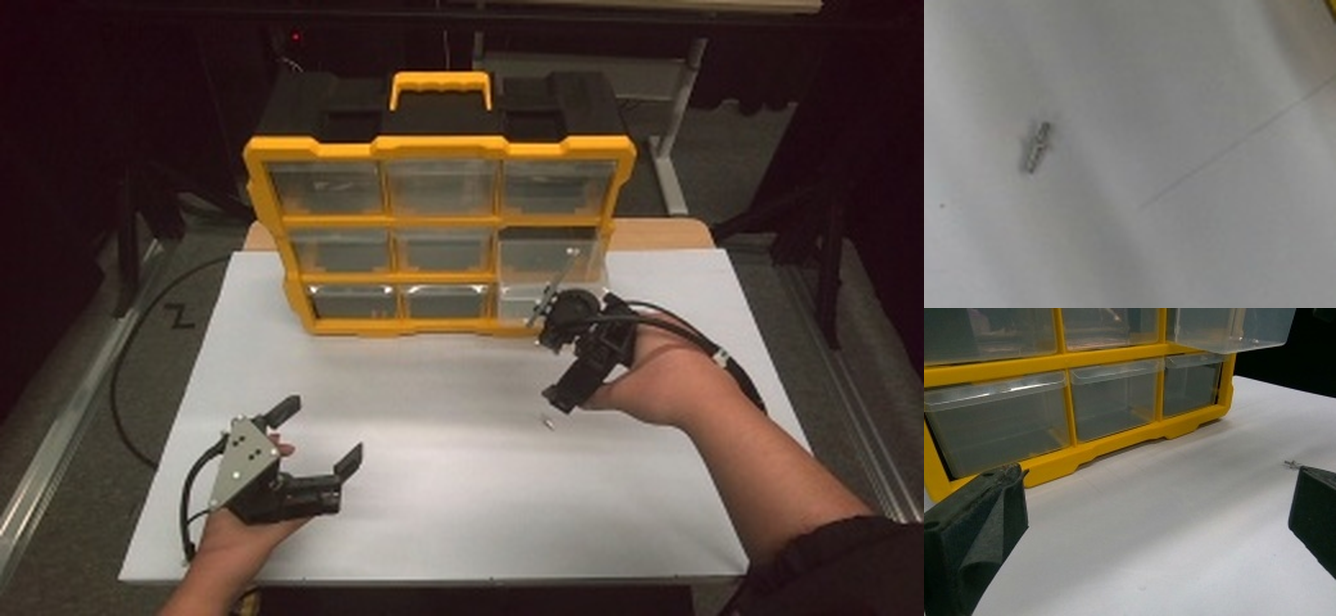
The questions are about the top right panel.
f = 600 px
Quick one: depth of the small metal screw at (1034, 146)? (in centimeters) About 23.2 cm
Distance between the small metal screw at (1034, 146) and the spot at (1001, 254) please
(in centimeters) About 4.5 cm
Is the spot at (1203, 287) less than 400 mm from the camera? Yes
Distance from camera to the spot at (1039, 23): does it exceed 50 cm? No
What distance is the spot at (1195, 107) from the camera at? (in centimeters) About 25.2 cm
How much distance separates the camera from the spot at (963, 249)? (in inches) About 8.9 in
